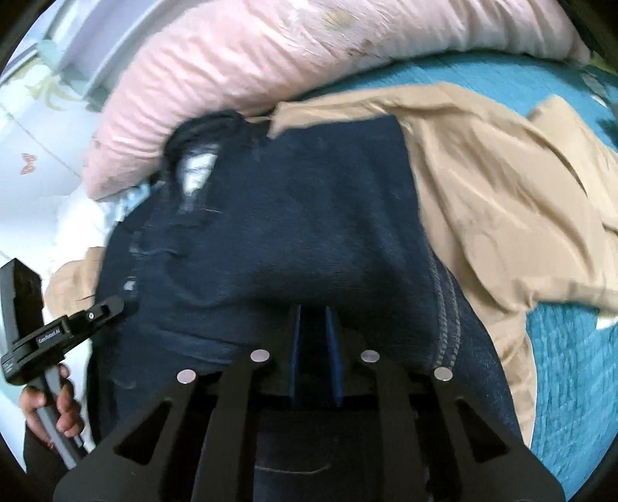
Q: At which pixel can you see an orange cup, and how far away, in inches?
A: I'd need a view that shows the orange cup, and this one doesn't.
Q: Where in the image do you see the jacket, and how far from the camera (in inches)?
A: (502,200), 4.5 inches
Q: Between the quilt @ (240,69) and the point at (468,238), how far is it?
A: 11.9 inches.
